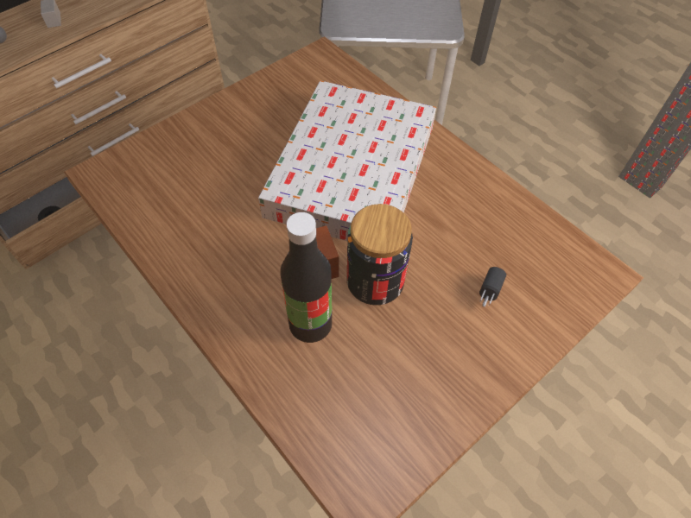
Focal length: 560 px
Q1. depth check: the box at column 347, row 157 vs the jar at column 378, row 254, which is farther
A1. box

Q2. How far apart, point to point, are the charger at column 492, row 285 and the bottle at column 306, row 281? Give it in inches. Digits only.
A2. 11.1

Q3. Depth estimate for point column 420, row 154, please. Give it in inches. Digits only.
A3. 34.9

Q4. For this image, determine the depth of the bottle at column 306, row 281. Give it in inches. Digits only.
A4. 25.0

